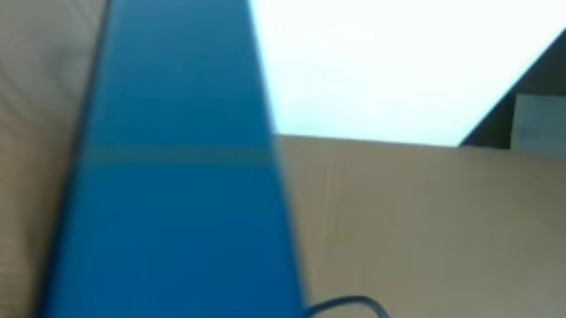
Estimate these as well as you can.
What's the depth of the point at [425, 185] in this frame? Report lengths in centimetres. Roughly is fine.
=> 103 cm
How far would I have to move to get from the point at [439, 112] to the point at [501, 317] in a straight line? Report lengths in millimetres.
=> 323 mm
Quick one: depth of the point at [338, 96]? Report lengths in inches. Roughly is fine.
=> 33 in
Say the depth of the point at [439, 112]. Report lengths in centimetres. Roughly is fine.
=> 88 cm
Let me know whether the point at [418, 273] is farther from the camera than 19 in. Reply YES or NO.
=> YES
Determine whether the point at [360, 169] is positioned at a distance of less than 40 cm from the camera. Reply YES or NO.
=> NO
